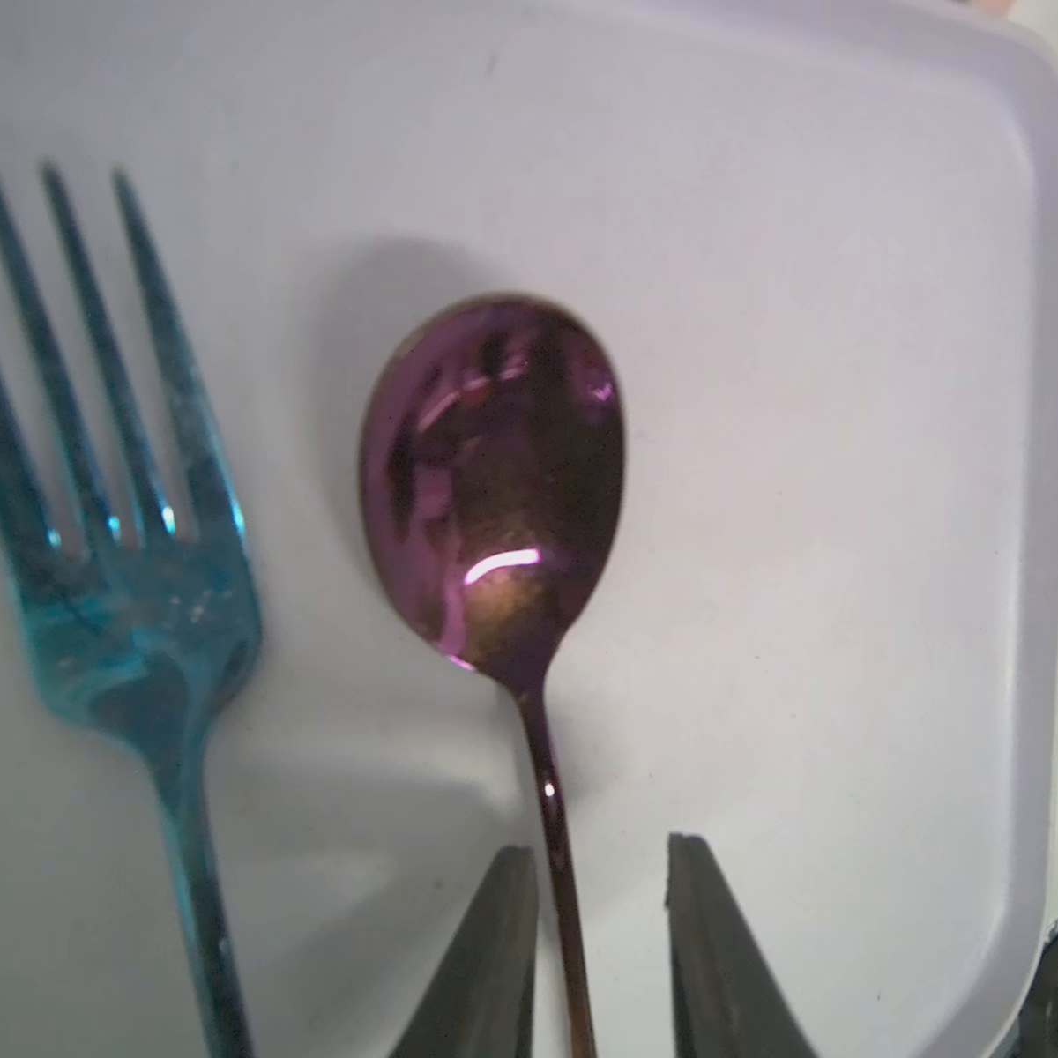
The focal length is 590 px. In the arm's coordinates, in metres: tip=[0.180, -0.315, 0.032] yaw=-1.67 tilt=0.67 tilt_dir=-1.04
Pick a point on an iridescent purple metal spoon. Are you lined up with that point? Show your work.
Iridescent purple metal spoon: at (493, 438)
Where the gripper would land if lowered straight down: (531, 831)
Error right in the image ≈ -0.014 m
Error up in the image ≈ 0.063 m
Image right, in the arm's axes = (cos(yaw), sin(yaw)) = (cos(-1.67), sin(-1.67)) = (-0.099, -0.995)
Image up, in the arm's axes = (-sin(yaw), cos(yaw)) = (0.995, -0.099)
Move = error right * image right + error up * image up = -0.014 * (-0.099, -0.995) + 0.063 * (0.995, -0.099) = (0.064, 0.008) m
Goal = tip + move = (0.180, -0.315) + (0.064, 0.008) = (0.244, -0.307) m
Length of the move = sqrt(0.064^2 + 0.008^2) = 0.064 m
Lined up (within 0.02 m)? 0.064 >= 0.02, so no
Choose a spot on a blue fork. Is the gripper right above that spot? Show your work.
Blue fork: at (140, 622)
Where the gripper would land if lowered straight down: (531, 831)
Error right in the image ≈ -0.053 m
Error up in the image ≈ 0.042 m
Image right, in the arm's axes = (cos(yaw), sin(yaw)) = (cos(-1.67), sin(-1.67)) = (-0.099, -0.995)
Image up, in the arm's axes = (-sin(yaw), cos(yaw)) = (0.995, -0.099)
Move = error right * image right + error up * image up = -0.053 * (-0.099, -0.995) + 0.042 * (0.995, -0.099) = (0.047, 0.049) m
Goal = tip + move = (0.180, -0.315) + (0.047, 0.049) = (0.227, -0.266) m
Length of the move = sqrt(0.047^2 + 0.049^2) = 0.068 m
Lined up (within 0.02 m)? 0.068 >= 0.02, so no
